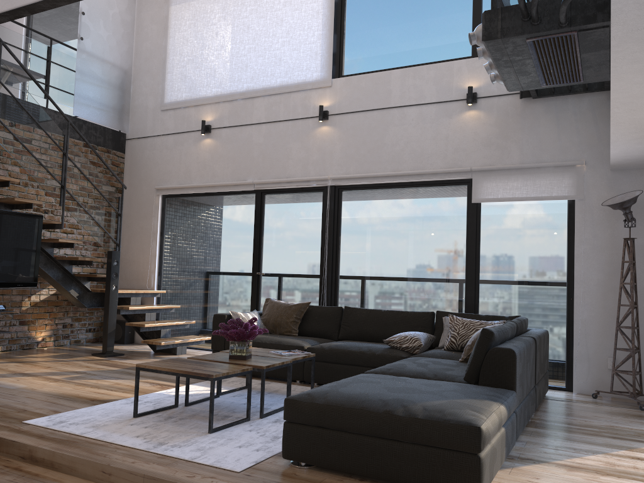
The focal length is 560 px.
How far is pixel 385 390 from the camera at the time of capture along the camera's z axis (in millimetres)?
2906

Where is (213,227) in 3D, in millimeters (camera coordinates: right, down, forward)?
(-1409, -287, 7242)

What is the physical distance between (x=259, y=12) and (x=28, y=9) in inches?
150

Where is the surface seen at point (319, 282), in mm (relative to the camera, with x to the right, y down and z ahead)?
(-33, 380, 6501)

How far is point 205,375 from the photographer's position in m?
3.38

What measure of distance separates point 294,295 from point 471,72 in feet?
10.4

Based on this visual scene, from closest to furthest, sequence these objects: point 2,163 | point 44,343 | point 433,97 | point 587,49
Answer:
point 587,49, point 433,97, point 2,163, point 44,343

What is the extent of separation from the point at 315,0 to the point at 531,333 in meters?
4.60

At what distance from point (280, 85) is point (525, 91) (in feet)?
9.49

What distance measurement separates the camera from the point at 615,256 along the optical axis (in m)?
5.04

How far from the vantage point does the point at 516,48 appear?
11.7 ft

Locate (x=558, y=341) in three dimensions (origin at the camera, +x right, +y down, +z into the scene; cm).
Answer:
(225, 86, 529)

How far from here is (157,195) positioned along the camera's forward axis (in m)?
7.64

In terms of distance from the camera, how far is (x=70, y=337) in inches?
283

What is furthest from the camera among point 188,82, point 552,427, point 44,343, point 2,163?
point 188,82

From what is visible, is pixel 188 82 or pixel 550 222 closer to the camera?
pixel 550 222

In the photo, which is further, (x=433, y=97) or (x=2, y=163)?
(x=2, y=163)

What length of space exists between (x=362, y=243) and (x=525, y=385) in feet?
9.64

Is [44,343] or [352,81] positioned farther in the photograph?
[44,343]

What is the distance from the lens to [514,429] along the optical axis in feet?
10.4

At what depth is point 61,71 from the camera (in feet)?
23.5

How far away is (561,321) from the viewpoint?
5.29 m

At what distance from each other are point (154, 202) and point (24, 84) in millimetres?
2076
